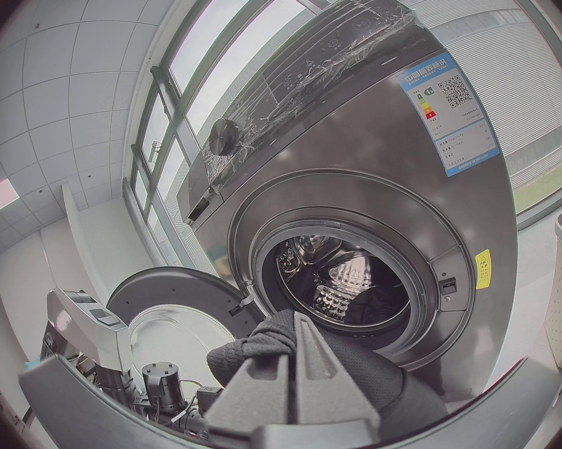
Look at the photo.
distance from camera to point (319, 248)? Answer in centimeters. 59.5 centimeters.
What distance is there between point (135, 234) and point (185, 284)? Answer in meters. 3.868 meters.
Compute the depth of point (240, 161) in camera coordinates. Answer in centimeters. 24.4 centimeters.
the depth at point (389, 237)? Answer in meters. 0.180 meters.
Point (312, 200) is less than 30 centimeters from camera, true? Yes.
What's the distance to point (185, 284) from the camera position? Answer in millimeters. 341 millimeters.
